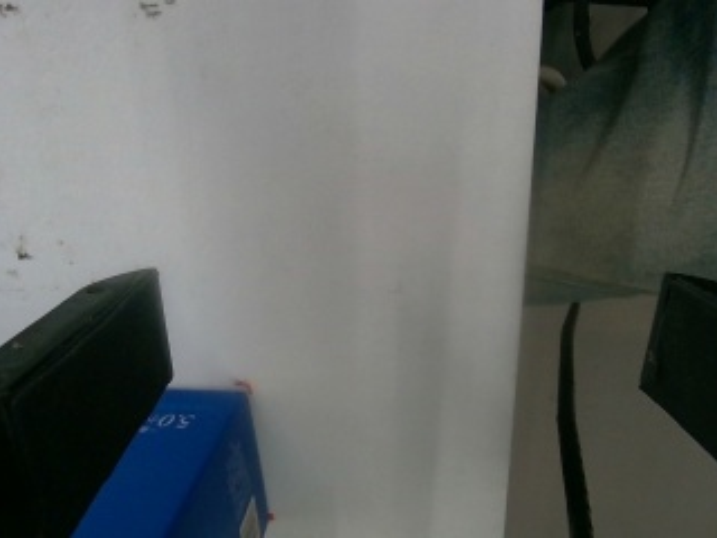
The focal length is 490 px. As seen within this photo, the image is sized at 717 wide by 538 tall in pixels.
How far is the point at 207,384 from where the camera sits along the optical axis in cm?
26.9

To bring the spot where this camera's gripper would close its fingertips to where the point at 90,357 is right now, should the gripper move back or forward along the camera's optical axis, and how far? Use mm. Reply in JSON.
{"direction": "back", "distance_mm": 44}

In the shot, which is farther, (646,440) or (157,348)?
(646,440)

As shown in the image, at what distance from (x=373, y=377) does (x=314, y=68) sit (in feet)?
0.50

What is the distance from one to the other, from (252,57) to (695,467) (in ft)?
3.84

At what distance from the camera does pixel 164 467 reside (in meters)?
0.22

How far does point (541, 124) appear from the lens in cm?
35.1

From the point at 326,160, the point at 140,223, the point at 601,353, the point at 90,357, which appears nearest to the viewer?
the point at 90,357

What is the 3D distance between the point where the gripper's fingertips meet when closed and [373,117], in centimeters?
12.1

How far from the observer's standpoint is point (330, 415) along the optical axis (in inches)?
10.51

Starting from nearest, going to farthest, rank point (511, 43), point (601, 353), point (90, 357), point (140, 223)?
point (90, 357) → point (511, 43) → point (140, 223) → point (601, 353)

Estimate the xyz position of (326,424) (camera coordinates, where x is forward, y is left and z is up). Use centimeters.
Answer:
(27.0, 1.8, -8.6)

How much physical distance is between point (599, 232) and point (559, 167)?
0.05m

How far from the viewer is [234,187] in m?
0.23

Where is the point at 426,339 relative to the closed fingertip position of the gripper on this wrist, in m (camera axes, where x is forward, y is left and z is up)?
(0.131, -0.025, -0.028)

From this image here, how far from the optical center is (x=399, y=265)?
23.2 centimetres

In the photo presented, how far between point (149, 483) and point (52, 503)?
165 mm

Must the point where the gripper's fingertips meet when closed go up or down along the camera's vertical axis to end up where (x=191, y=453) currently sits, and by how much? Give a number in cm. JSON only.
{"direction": "down", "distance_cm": 7.8}

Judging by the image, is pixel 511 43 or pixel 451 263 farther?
pixel 451 263

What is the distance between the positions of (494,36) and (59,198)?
0.22 metres

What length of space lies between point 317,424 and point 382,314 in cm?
7.8

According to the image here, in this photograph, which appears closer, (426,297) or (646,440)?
(426,297)

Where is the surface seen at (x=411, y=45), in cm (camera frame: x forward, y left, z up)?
(19.9, -2.2, 9.1)

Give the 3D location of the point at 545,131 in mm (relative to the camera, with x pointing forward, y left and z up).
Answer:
(346, -133, 98)

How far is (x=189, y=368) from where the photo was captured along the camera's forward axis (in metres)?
0.27

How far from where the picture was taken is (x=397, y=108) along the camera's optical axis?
208 millimetres

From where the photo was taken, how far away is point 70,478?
66 millimetres
